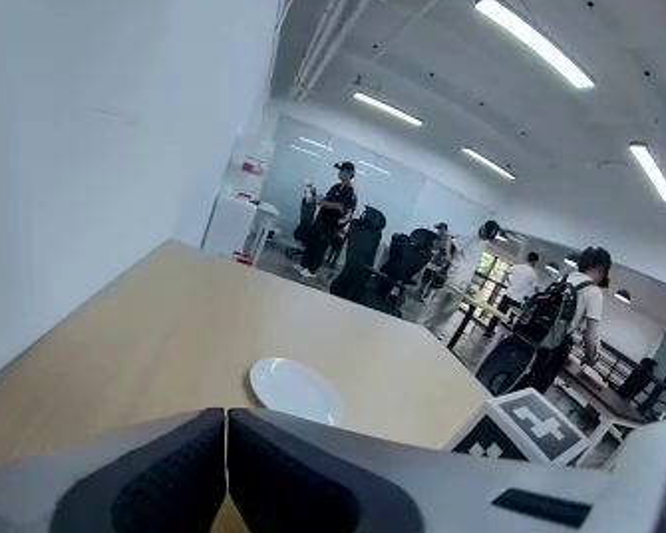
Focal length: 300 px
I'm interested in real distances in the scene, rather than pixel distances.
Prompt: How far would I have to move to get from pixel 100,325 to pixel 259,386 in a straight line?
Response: Approx. 252 mm

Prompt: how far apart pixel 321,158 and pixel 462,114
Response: Approx. 2464 mm

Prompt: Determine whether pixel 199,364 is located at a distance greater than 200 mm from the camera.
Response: Yes

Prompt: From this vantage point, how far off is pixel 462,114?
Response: Approx. 4843 mm

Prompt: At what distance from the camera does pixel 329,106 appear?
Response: Approx. 4572 mm

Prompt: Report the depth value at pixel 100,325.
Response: Approx. 339 mm

